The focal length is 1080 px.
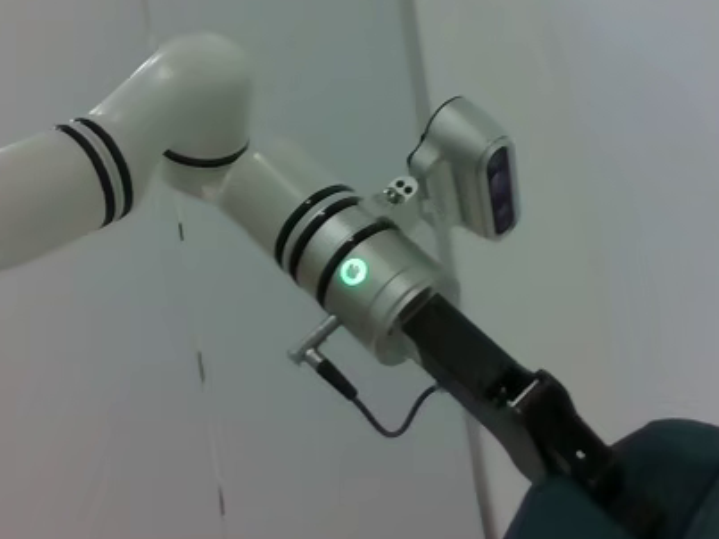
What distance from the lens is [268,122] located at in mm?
1605

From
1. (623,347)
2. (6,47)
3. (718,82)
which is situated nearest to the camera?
(718,82)

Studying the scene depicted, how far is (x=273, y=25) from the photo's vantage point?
1.604m

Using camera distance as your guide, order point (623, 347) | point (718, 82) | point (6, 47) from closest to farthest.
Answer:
point (718, 82)
point (623, 347)
point (6, 47)

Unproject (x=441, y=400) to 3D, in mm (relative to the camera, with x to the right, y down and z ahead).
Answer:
(123, 196, 1622)

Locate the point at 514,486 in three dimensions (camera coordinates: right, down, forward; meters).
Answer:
(0.217, 0.302, 1.521)

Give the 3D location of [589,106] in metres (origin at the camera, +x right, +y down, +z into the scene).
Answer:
(0.234, -0.166, 1.090)

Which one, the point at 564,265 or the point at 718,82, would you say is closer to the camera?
the point at 718,82

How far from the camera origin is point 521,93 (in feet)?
4.104

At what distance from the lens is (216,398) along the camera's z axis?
161.4 centimetres

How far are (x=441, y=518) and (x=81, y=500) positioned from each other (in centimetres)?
52.8

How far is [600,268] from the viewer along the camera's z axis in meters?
1.132

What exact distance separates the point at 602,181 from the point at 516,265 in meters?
0.277

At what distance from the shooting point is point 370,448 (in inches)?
63.84

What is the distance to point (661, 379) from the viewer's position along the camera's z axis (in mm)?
1048

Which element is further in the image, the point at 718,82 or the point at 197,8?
the point at 197,8

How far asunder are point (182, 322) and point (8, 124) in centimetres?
38.8

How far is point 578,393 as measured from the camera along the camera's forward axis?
123.4 cm

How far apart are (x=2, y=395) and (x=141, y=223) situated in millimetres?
319

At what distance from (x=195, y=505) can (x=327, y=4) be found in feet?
2.522

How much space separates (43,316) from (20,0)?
0.468 meters

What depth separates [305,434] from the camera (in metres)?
1.619
